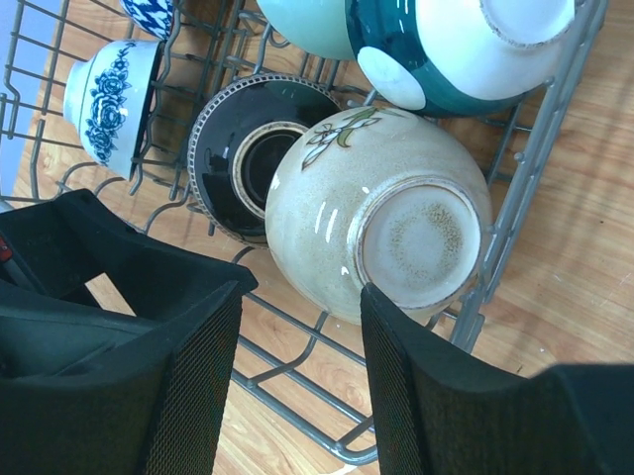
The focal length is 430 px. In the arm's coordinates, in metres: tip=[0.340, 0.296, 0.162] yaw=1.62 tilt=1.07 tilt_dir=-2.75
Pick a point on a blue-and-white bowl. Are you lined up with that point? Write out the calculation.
Blue-and-white bowl: at (109, 91)
Spot straight below the gripper: (353, 288)
Gap right in the picture ≈ -0.194 m
Gap up in the picture ≈ 0.137 m
Picture right, in the arm's axes = (cos(yaw), sin(yaw)) = (cos(1.62), sin(1.62)) = (-0.049, 0.999)
Picture up, in the arm's axes = (-sin(yaw), cos(yaw)) = (-0.999, -0.049)
Move = gap right × picture right + gap up × picture up = -0.194 × (-0.049, 0.999) + 0.137 × (-0.999, -0.049) = (-0.127, -0.201) m
Target = tip + move = (0.340, 0.296) + (-0.127, -0.201) = (0.213, 0.095) m
Distance to move = √((-0.127)² + (-0.201)²) = 0.238 m
Lined up (within 0.02 m)? 0.238 ≥ 0.02, so no
